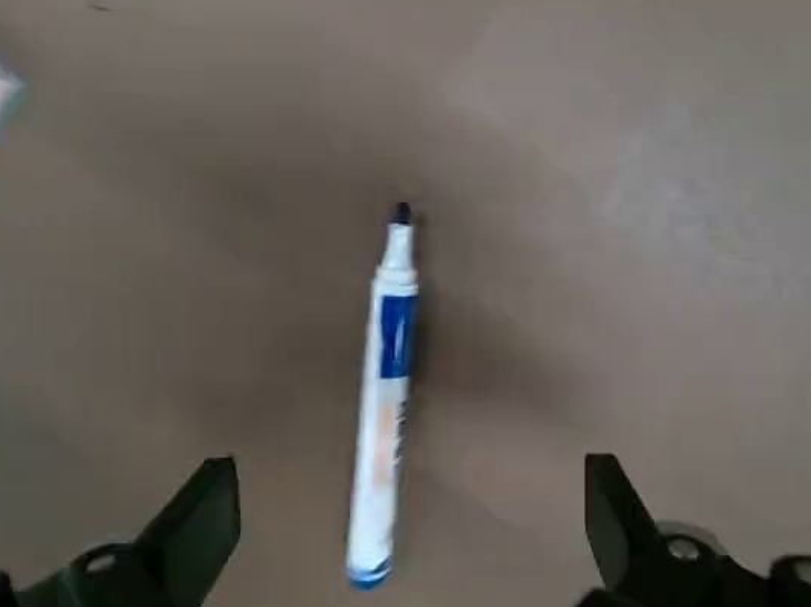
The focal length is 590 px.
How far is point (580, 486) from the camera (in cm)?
20.9
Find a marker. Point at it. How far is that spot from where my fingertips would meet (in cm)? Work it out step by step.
Where the fingertips would meet: pixel (417, 460), depth ≈ 15.6 cm
Marker: pixel (394, 282), depth ≈ 19.4 cm
Ahead = object depth − fingertip depth = 19.4 − 15.6 = 3.8 cm
Right of the fingertips ≈ -0.9 cm
Down from the fingertips ≈ -4.5 cm
Distance = √(ahead² + right² + down²) = √(3.8² + (-0.9)² + (-4.5)²) = 6.0 cm
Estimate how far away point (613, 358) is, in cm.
20.2
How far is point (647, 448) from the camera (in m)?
0.20
